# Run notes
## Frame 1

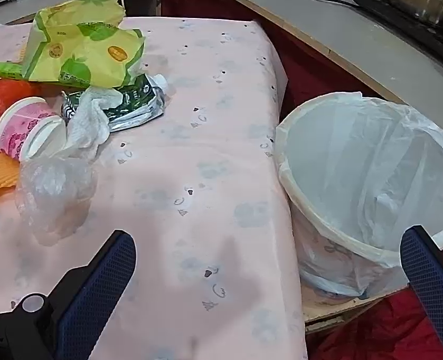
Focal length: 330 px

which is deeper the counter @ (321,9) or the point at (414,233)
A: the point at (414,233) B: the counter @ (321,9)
B

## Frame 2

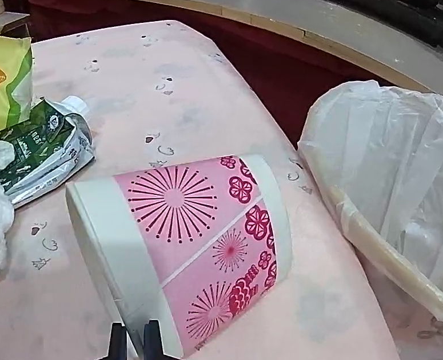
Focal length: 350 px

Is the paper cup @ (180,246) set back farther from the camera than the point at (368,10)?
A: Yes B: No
B

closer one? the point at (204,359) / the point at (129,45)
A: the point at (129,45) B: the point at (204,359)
B

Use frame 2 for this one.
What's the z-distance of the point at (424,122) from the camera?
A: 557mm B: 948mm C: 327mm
C

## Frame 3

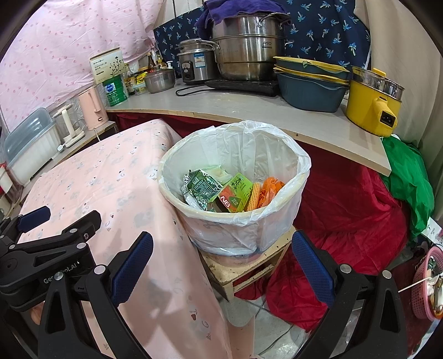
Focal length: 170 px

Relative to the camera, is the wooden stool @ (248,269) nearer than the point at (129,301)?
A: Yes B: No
B

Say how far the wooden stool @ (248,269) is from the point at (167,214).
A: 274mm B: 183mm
A

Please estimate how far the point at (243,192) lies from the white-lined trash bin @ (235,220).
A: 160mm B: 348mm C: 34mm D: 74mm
A

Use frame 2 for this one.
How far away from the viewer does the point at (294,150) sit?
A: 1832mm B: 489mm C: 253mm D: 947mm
C

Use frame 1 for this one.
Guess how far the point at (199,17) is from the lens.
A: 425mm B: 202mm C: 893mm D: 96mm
C

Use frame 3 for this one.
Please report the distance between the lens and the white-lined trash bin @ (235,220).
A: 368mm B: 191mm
B

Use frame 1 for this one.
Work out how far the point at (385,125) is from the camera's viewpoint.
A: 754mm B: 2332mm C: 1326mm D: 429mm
D

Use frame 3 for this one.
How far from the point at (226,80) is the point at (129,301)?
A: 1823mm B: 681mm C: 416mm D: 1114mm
B

